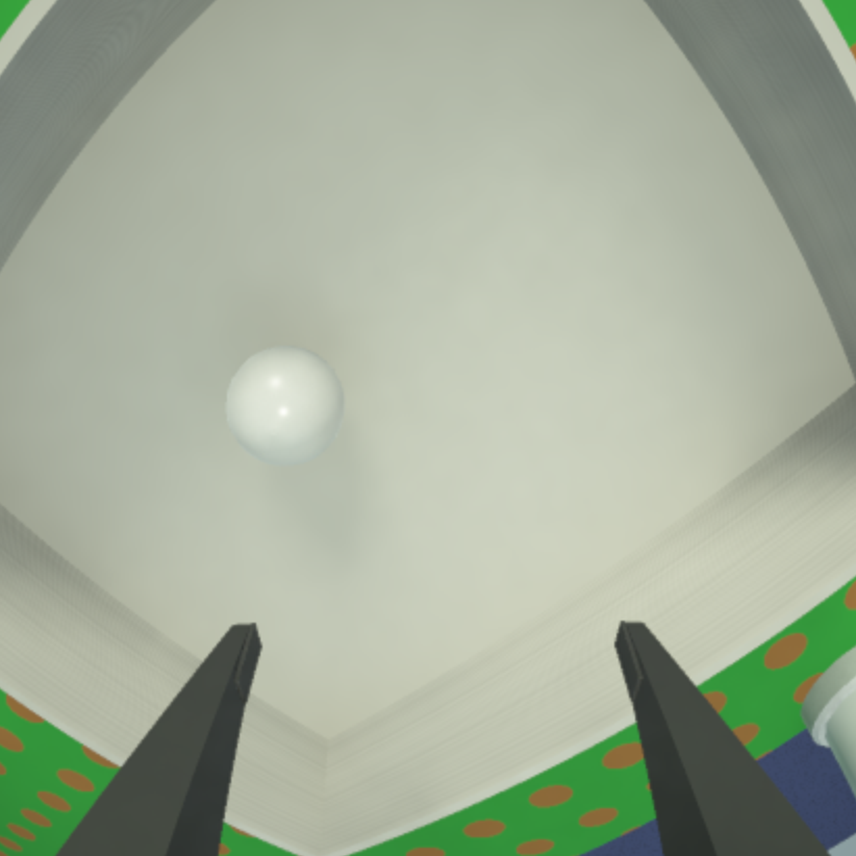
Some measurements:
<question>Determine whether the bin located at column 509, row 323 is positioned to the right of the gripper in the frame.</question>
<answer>yes</answer>
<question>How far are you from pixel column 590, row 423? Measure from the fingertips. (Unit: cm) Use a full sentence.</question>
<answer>From the fingertips, the distance to pixel column 590, row 423 comes to 10.9 cm.</answer>
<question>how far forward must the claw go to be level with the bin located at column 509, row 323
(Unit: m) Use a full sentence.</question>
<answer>Along where the gripper points, the separation between its tips and the bin located at column 509, row 323 is 0.096 m.</answer>
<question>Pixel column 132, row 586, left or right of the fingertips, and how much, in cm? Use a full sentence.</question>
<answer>The off-center distance of pixel column 132, row 586 from the gripper centerline is 12.8 cm to the left.</answer>
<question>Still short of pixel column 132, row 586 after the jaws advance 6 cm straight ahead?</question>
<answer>yes</answer>
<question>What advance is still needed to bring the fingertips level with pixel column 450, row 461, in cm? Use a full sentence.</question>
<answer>Projected onto the approach axis, the distance from the fingertips to pixel column 450, row 461 comes to 9.4 cm.</answer>
